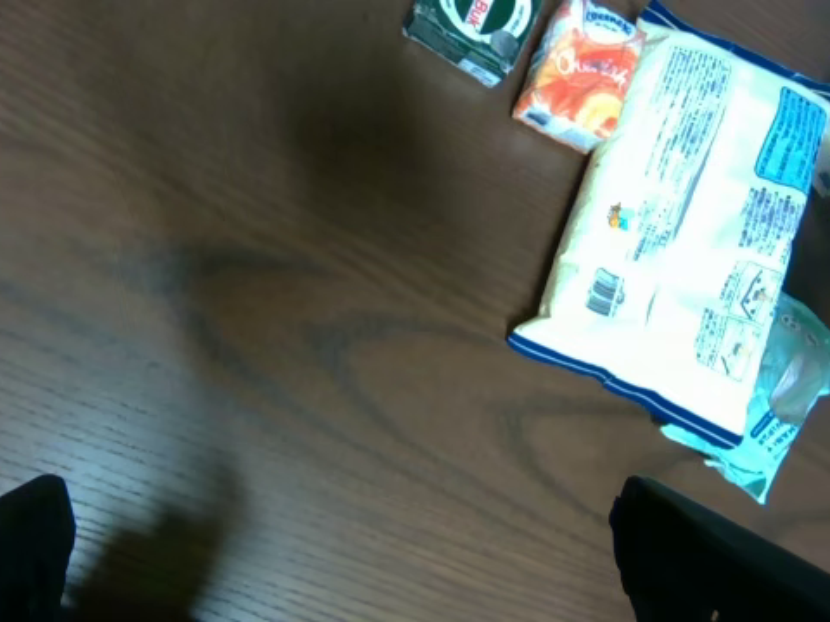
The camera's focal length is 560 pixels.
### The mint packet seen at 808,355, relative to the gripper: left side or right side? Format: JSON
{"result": "right"}

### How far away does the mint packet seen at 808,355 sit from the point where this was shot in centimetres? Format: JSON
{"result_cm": 32.9}

